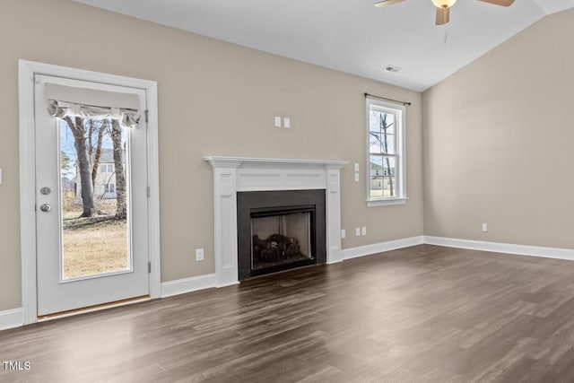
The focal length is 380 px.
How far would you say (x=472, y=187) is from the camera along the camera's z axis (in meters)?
6.06

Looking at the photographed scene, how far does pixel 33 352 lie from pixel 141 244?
1.33 m

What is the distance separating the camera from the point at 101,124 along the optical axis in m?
3.43

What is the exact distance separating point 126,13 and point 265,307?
3004 millimetres

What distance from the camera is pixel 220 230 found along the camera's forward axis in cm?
411

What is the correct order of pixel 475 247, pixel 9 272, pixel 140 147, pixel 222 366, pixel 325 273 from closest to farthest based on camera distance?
pixel 222 366, pixel 9 272, pixel 140 147, pixel 325 273, pixel 475 247

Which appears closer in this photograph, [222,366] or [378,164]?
[222,366]

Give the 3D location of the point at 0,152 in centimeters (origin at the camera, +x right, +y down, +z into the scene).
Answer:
(-225, -31, 296)

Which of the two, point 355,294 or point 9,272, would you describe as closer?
point 9,272

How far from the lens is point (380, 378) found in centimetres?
205

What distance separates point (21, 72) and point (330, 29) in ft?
10.3

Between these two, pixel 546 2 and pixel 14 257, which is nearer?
pixel 14 257

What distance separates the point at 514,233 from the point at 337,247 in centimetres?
271

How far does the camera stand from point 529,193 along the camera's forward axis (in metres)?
5.41

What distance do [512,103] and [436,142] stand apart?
1.32 meters

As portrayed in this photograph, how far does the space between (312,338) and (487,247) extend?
4.43m

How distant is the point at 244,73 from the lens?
14.4 feet

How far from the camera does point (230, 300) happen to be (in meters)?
3.57

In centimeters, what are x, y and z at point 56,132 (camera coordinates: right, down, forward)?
(-195, -50, 319)

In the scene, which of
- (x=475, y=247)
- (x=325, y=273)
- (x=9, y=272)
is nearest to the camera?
(x=9, y=272)

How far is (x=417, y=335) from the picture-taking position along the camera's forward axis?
2631 mm

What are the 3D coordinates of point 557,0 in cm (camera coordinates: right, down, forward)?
(340, -240, 474)

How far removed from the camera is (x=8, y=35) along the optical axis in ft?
9.81
